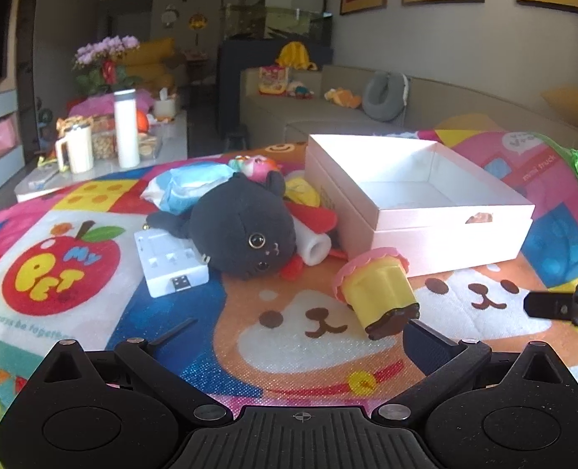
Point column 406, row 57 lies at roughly 168 cm from the camera.
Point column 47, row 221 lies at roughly 30 cm from the camera.
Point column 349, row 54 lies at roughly 231 cm from the camera.
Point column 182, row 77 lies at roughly 365 cm from the camera.
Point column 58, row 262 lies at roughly 24 cm from the camera.
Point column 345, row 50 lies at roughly 233 cm from the camera.
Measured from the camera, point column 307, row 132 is 121 cm away.
